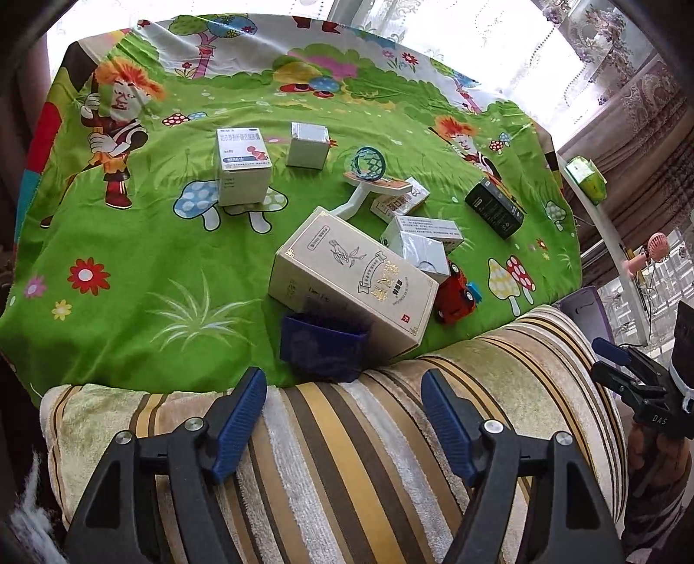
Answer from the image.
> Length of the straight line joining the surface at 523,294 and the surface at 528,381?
~190 millimeters
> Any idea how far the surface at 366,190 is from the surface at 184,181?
~173 millimeters
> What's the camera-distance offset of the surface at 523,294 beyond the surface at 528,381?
~144 millimeters
